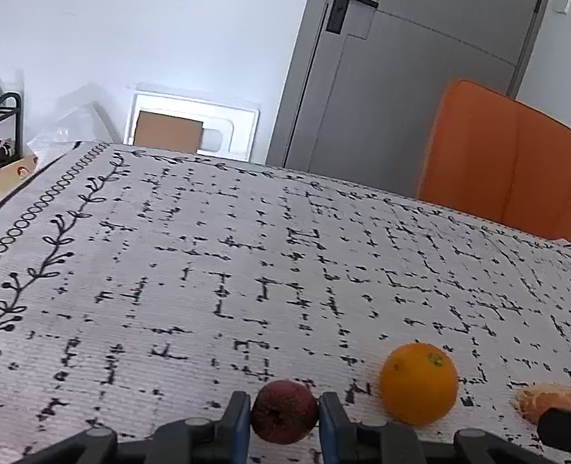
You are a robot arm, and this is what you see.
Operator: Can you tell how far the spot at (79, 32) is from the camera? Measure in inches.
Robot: The camera is 55.1 in from the spot at (79, 32).
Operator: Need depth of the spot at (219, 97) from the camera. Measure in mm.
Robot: That's 1560 mm.
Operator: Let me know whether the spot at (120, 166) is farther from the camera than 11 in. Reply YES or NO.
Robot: YES.
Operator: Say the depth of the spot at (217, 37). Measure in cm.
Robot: Estimated at 146.3 cm.
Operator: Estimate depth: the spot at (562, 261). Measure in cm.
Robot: Roughly 45.4 cm.
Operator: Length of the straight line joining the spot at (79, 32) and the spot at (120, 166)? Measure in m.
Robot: Best guess: 1.368 m.
